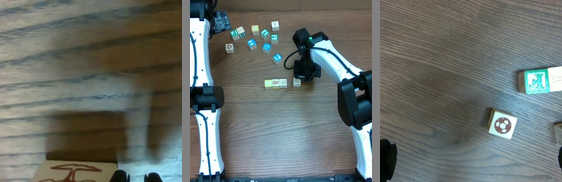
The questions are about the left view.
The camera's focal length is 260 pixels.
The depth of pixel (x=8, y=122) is 10.8 centimeters.
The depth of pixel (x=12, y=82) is 9.8 centimeters.
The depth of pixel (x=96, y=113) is 9.6 centimeters.
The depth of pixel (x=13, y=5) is 8.5 centimeters.
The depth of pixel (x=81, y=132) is 10.2 centimeters.
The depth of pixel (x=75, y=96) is 9.5 centimeters.
